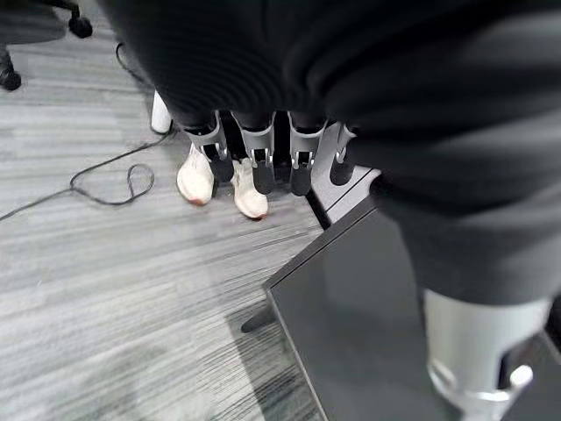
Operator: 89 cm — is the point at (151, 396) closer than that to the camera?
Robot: yes
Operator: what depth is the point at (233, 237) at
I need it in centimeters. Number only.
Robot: 77.9
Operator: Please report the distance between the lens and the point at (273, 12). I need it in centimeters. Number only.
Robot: 5.3
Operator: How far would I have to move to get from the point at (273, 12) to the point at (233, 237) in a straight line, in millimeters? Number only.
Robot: 744
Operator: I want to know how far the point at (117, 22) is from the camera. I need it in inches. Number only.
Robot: 2.5
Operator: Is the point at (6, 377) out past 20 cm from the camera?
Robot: yes
